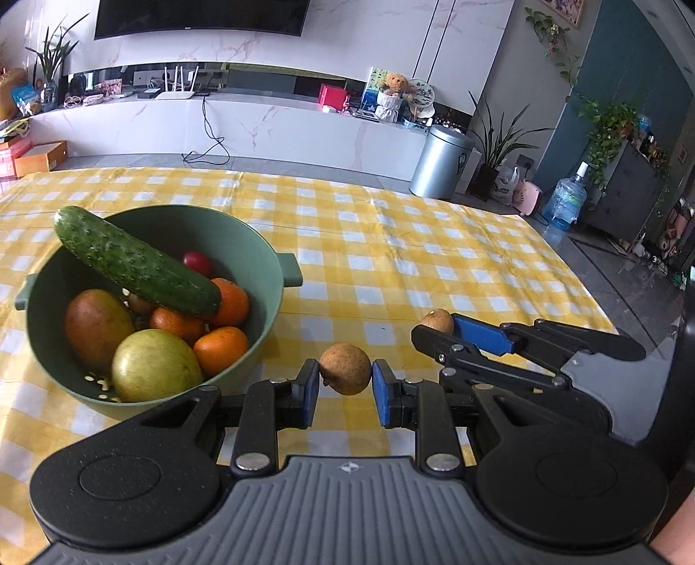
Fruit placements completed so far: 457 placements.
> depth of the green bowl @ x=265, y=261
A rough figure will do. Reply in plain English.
The green bowl @ x=265, y=261 is at a depth of 248 mm.
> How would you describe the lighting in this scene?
Bright and even indoor lighting.
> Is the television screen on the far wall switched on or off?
The visible part of the screen is dark, so it appears to be switched off.
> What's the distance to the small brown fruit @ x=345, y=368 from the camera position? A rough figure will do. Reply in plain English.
The estimated depth of the small brown fruit @ x=345, y=368 from the camera is 147 mm.
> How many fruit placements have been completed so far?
457 placements.
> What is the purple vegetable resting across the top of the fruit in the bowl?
The long vegetable resting across the fruit is green, not purple, and it appears to be a cucumber.
